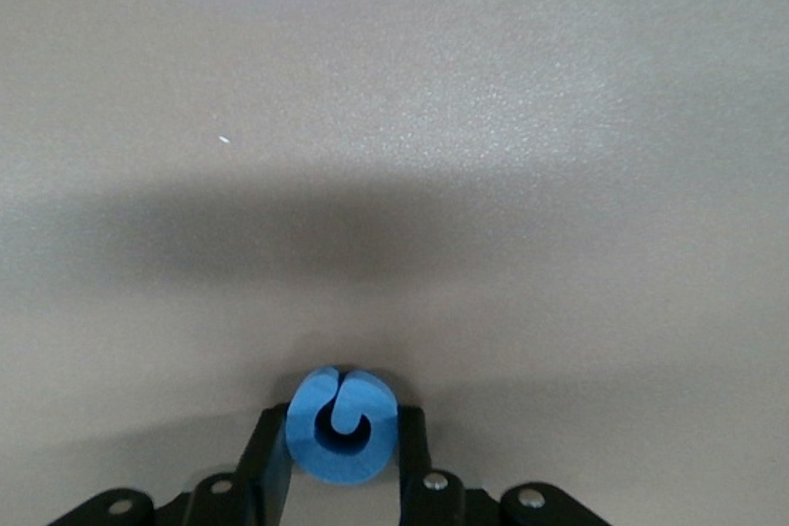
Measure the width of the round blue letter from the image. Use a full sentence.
A grasp on the round blue letter requires a jaw opening of about 2.9 cm.

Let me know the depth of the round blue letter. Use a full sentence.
The round blue letter sits 14.1 cm from the camera.

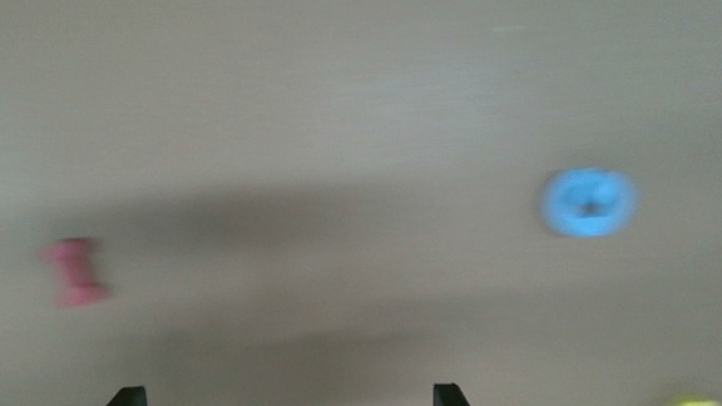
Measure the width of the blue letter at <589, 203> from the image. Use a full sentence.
A grasp on the blue letter at <589, 203> requires a jaw opening of about 3.2 cm.

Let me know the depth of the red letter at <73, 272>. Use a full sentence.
The red letter at <73, 272> sits 23.2 cm from the camera.

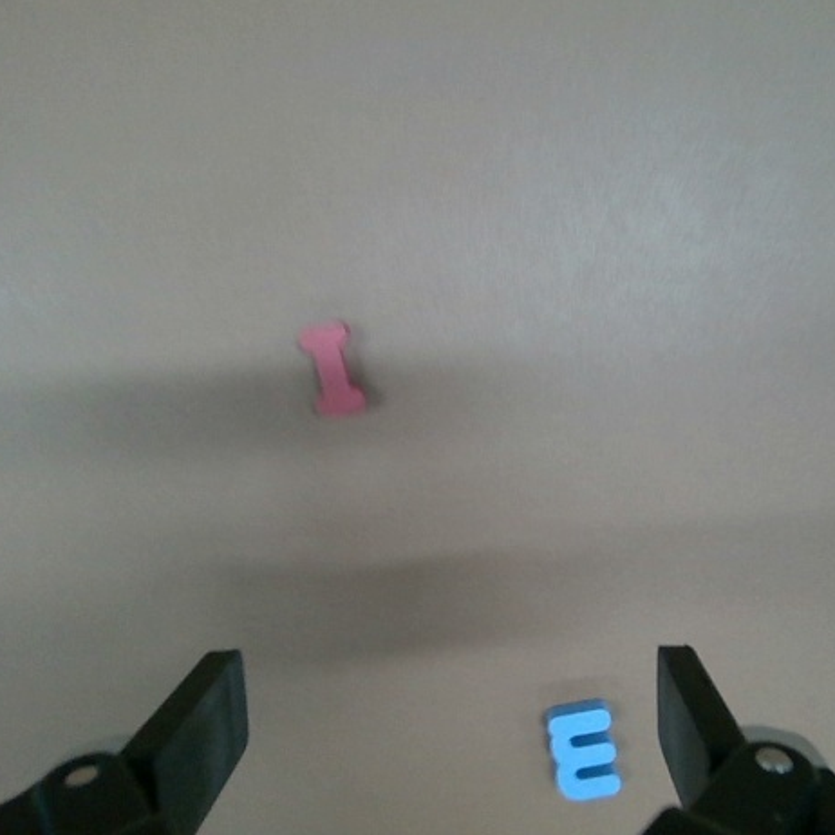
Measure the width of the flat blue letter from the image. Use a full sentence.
A grasp on the flat blue letter requires a jaw opening of about 2.5 cm.

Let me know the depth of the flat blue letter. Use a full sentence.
The flat blue letter sits 27.2 cm from the camera.

